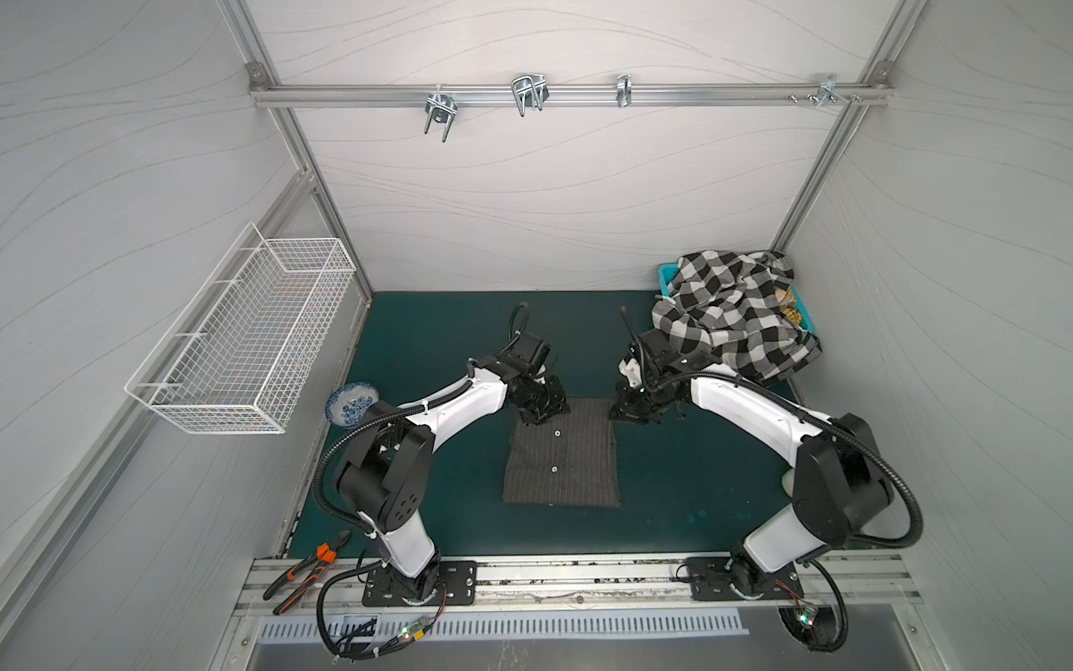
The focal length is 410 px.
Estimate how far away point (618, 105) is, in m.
0.812
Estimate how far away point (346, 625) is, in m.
0.733
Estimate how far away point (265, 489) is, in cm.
81.1
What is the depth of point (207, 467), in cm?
67.7
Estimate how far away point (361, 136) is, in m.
0.915
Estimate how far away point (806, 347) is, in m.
0.985
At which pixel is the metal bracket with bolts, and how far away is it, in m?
(826, 92), 0.792 m
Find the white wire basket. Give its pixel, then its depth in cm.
(237, 357), 69.5 cm
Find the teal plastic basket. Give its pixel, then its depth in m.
(666, 272), 1.169 m
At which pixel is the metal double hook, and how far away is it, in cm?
(528, 90), 79.2 cm
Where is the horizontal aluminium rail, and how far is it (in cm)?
(806, 93), 81.9 cm
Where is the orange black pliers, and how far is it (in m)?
(327, 553), 0.768 m
